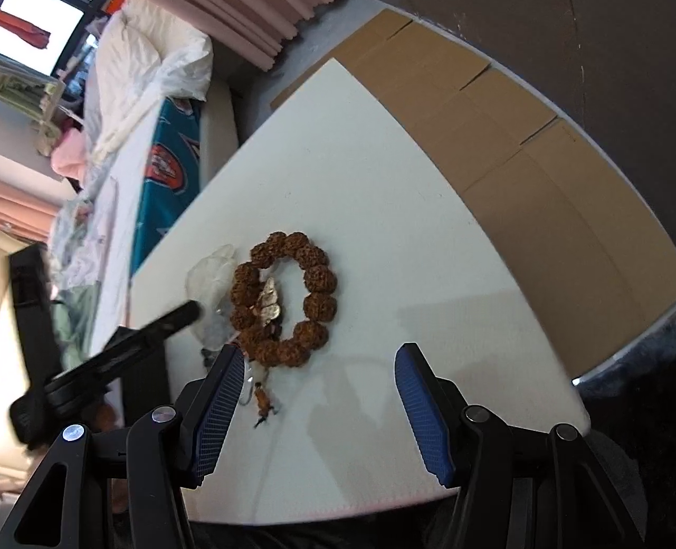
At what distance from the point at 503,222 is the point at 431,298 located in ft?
1.668

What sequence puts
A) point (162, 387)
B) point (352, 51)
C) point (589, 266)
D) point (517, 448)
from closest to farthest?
1. point (517, 448)
2. point (162, 387)
3. point (589, 266)
4. point (352, 51)

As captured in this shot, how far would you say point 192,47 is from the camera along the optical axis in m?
1.005

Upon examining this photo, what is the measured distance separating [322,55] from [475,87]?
0.786m

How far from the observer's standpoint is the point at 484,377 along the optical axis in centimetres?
13.4

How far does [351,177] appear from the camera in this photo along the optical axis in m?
0.223

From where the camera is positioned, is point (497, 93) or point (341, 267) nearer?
point (341, 267)

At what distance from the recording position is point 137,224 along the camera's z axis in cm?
55.3

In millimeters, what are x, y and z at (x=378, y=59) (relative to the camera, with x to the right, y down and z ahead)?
(152, -745, 946)

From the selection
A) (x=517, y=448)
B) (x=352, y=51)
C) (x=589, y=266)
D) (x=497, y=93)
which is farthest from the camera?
(x=352, y=51)

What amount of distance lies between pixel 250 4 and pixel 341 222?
1519mm

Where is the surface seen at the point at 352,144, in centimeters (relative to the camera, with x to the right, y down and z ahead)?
(1.2, -9.8, 23.1)

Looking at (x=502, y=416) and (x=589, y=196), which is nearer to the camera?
(x=502, y=416)

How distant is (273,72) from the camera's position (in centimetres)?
136.7

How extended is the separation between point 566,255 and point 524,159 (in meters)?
0.225

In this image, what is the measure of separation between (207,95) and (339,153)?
1.227 meters

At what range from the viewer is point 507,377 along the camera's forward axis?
0.416 feet

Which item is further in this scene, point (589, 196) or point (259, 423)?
point (589, 196)

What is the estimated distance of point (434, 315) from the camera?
0.160 metres

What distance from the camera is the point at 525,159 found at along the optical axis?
56.9cm

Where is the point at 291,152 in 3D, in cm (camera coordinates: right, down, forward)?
(-4.2, -11.1, 27.9)

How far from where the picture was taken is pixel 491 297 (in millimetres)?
143

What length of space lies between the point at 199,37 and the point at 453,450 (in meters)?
1.526
